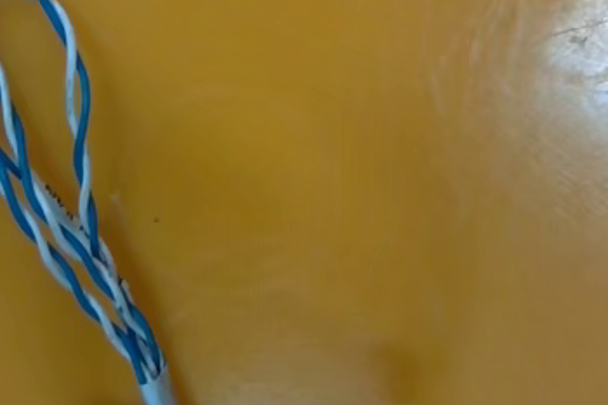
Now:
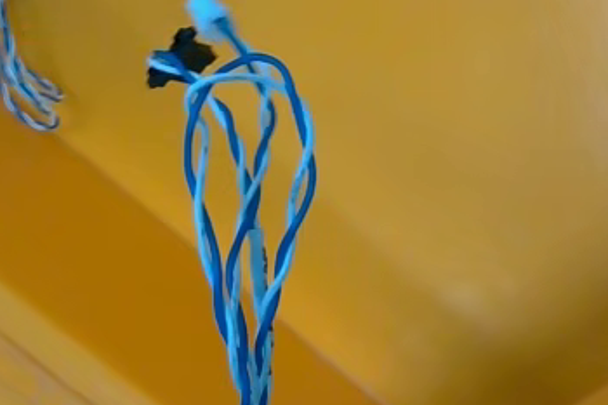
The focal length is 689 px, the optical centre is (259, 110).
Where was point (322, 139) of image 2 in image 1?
out of view
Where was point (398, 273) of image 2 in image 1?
out of view
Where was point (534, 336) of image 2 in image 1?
out of view
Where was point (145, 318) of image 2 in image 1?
out of view
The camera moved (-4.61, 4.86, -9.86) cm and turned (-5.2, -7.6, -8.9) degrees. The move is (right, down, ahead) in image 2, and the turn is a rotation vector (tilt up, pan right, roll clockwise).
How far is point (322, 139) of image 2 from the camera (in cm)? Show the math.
In image 1: out of view, so can't triangulate
Estimated depth ≈ 22.6 cm
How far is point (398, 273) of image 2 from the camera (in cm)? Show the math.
In image 1: out of view, so can't triangulate
Estimated depth ≈ 23.9 cm
